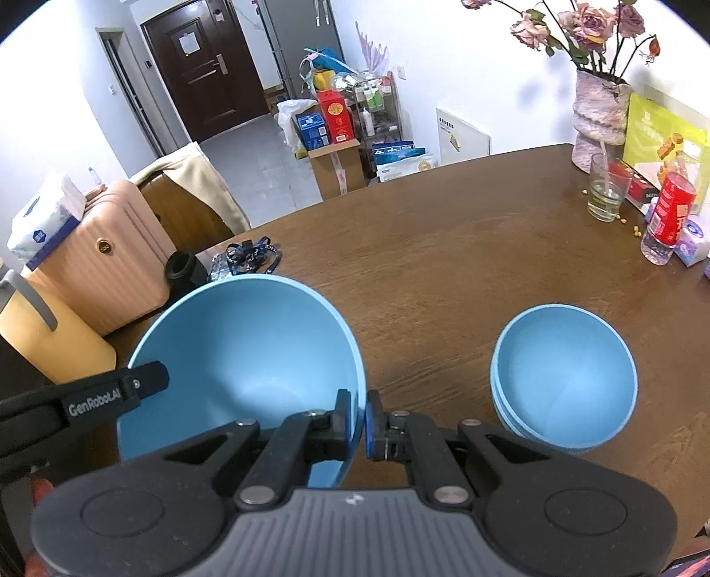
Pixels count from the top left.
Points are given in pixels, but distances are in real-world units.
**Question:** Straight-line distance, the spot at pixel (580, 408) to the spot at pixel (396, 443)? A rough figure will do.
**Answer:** Around 30 cm.

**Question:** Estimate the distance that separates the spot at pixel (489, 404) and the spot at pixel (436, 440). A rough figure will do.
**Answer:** Around 29 cm.

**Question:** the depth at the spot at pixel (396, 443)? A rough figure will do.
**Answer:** Around 9 cm.

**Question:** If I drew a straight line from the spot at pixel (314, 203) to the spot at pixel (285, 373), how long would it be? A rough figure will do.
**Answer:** Around 202 cm.

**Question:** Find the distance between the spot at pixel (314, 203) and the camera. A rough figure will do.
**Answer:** Around 204 cm.

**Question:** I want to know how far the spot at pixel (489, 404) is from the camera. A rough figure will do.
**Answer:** Around 33 cm.

